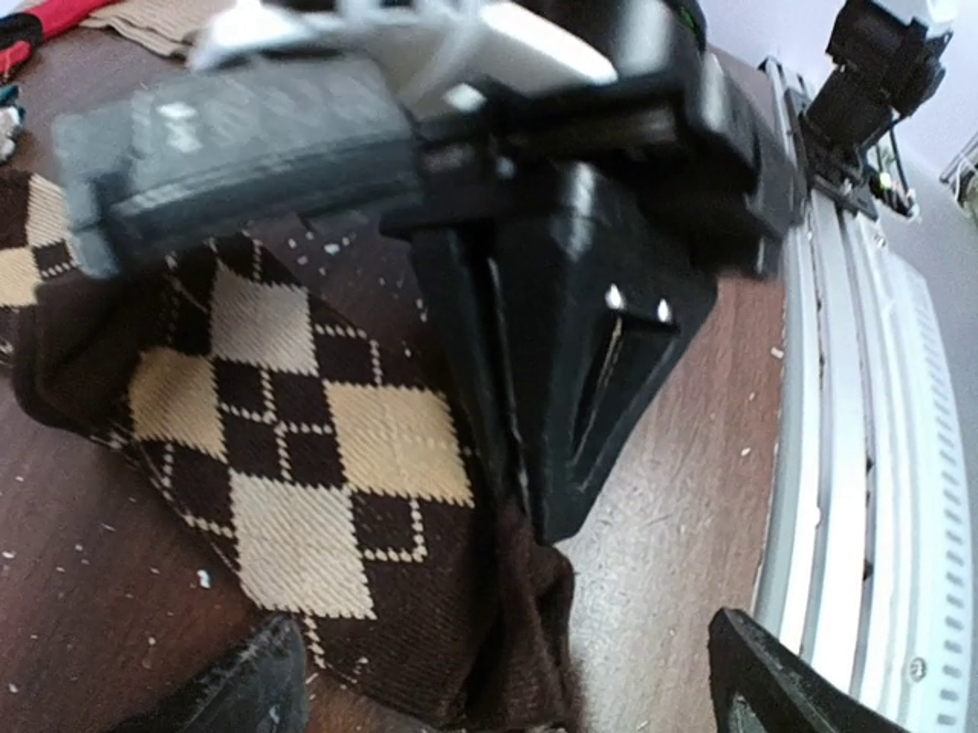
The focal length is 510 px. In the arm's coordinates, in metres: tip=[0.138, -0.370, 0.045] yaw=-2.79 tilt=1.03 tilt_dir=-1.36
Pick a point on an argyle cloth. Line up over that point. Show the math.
Argyle cloth: pixel (300, 434)
Where the gripper would land: (483, 651)
Gap right in the image: about -0.053 m
Gap up in the image: about 0.053 m
Image right, in the arm's axes = (cos(yaw), sin(yaw)) = (cos(-2.79), sin(-2.79)) = (-0.939, -0.344)
Image up, in the arm's axes = (-sin(yaw), cos(yaw)) = (0.344, -0.939)
Move = gap right * image right + gap up * image up = -0.053 * (-0.939, -0.344) + 0.053 * (0.344, -0.939) = (0.068, -0.032) m
Target = tip + move = (0.138, -0.370) + (0.068, -0.032) = (0.206, -0.402) m
Length of the move = sqrt(0.068^2 + (-0.032)^2) = 0.075 m
Lined up before the move (within 0.02 m)? 0.075 >= 0.02, so no
